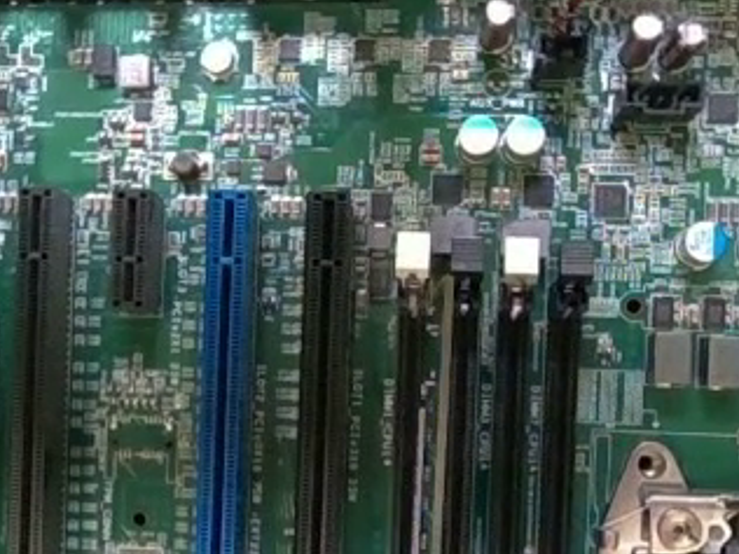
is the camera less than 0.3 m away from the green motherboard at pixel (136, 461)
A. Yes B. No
A.
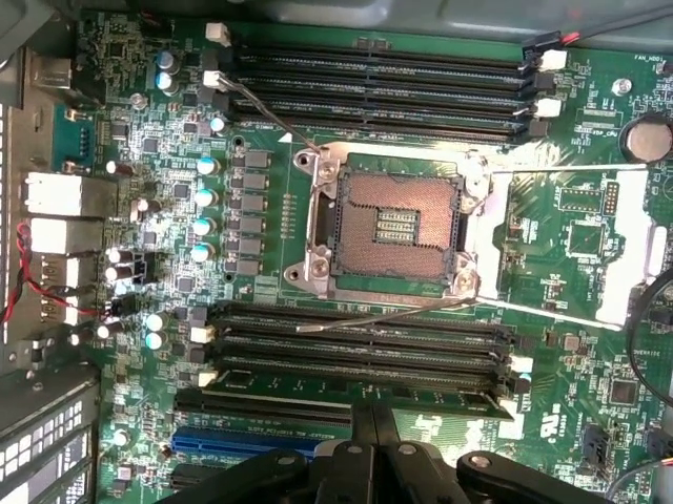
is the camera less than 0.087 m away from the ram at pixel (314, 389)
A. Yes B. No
B.
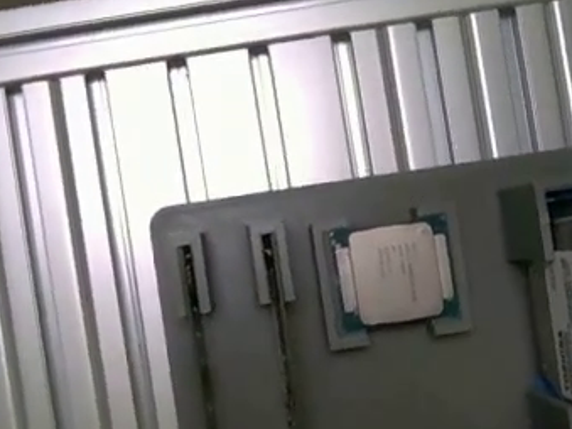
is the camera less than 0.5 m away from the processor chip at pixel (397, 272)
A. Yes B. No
A.
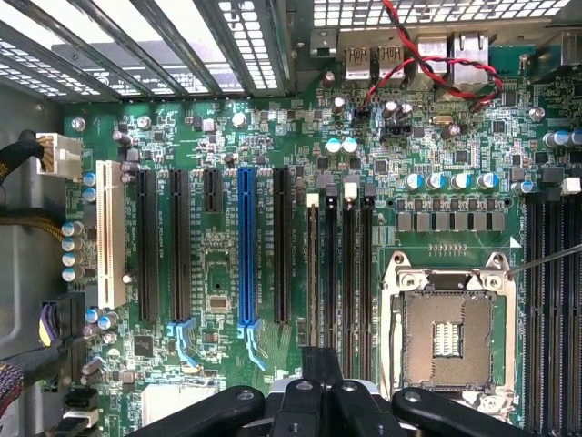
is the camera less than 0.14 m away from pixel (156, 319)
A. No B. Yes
A.
